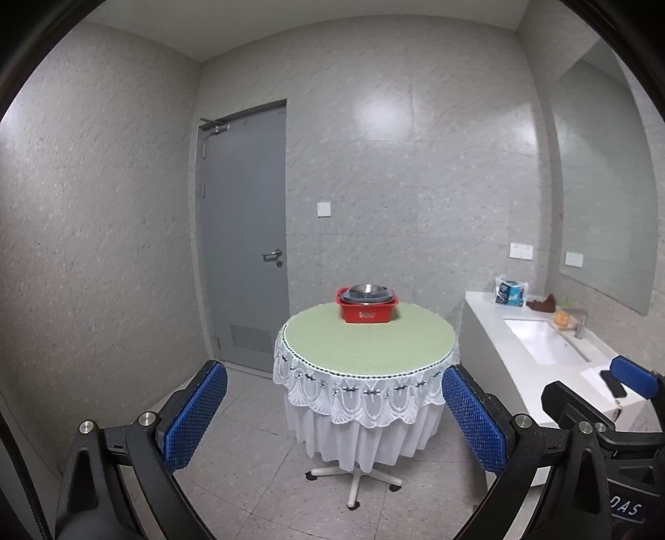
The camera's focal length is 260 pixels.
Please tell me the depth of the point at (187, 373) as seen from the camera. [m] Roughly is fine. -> 1.97m.
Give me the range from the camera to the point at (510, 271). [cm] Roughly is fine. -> 132cm.
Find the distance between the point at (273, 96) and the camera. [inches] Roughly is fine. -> 63in.
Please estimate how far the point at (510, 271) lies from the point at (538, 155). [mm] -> 783mm.
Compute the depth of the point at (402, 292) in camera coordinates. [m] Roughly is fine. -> 1.58m.
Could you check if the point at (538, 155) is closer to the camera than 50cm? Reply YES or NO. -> NO.
